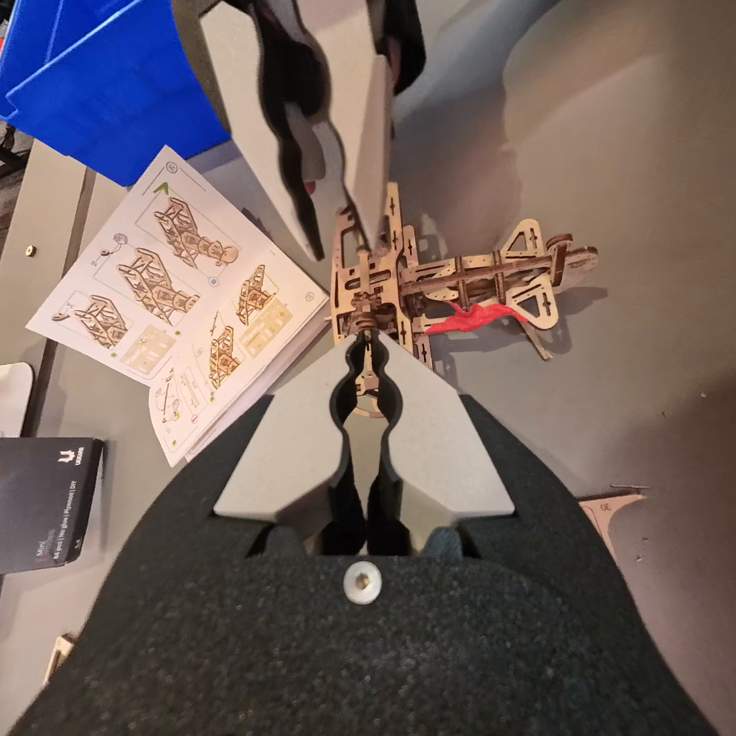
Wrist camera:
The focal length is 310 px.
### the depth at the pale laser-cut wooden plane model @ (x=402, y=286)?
about 0.161 m

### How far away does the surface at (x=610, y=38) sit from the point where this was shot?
about 0.191 m

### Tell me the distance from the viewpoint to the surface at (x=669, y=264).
about 0.157 m

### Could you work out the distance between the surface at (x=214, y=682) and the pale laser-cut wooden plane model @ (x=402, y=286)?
about 0.151 m

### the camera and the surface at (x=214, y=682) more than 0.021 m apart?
yes

